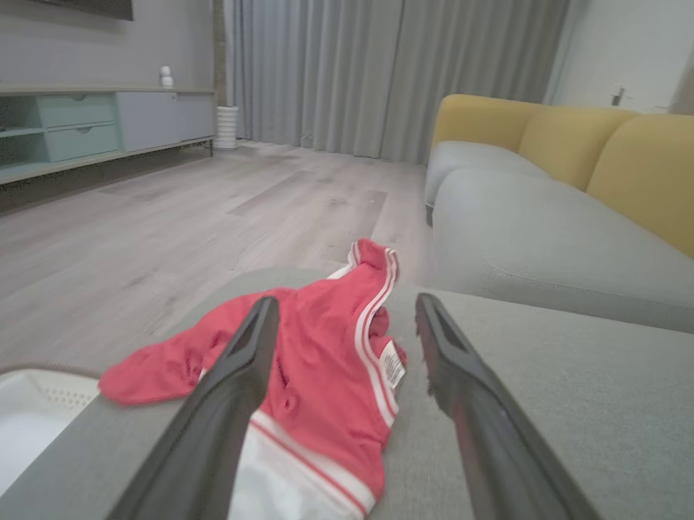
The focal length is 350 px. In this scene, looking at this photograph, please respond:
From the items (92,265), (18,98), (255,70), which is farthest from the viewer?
(255,70)

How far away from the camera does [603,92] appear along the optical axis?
7.073 ft

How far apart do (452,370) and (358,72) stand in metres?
3.876

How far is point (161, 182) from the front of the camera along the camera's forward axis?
2.121 m

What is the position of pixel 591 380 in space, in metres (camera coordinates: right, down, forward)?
(0.234, 0.115, 0.328)

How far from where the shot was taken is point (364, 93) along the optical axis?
3.548 meters

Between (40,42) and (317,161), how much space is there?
198.5cm

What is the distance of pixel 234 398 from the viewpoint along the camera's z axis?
0.235 ft

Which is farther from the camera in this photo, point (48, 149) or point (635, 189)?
point (48, 149)

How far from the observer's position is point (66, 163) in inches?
65.06

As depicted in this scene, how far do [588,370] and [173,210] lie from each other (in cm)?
177.8

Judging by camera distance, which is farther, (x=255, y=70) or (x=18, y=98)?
(x=255, y=70)

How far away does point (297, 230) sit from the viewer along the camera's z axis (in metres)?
1.636

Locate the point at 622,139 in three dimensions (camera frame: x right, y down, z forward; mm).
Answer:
(1047, -462, 1335)

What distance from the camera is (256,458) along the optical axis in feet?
0.761

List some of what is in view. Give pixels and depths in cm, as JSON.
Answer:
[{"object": "white tag", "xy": [392, 363], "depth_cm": 28.3}, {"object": "garment", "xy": [322, 339], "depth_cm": 29.2}]

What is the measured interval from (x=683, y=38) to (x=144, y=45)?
121.18 inches

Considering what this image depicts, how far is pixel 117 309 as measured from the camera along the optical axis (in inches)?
37.64
